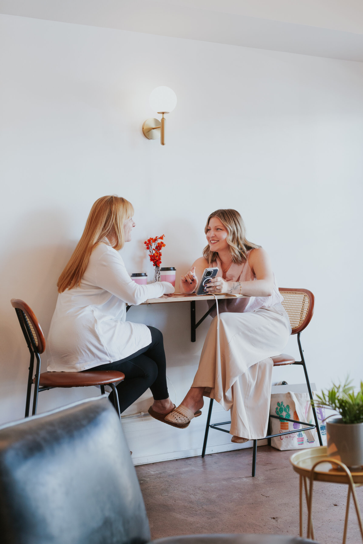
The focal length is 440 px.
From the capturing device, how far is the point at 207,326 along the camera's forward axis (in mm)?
2816

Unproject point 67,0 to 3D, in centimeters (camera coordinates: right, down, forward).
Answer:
(-60, -143, 233)

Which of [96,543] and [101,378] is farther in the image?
[101,378]

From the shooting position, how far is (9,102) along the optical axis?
7.88ft

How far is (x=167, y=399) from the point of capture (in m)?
2.45

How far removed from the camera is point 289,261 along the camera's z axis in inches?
120

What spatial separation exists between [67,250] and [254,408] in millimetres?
1349

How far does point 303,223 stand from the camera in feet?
10.2

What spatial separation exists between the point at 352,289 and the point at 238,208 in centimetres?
109

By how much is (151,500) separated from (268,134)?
2336mm

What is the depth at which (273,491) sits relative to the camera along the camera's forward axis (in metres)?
2.18

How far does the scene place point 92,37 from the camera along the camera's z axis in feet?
8.45

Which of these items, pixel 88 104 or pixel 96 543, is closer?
pixel 96 543

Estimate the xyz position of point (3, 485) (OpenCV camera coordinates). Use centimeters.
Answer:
(-33, 39, 81)

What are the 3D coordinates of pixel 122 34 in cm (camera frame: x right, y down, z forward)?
(-35, -141, 264)

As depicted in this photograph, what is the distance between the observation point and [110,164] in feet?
8.54

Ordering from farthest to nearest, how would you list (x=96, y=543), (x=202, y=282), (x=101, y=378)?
(x=202, y=282), (x=101, y=378), (x=96, y=543)

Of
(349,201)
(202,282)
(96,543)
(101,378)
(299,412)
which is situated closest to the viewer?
(96,543)

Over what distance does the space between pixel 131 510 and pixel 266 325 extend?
1582mm

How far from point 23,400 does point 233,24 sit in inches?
98.2

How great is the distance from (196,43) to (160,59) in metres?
0.29

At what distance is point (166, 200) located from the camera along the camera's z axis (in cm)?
273

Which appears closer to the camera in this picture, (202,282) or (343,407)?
(343,407)
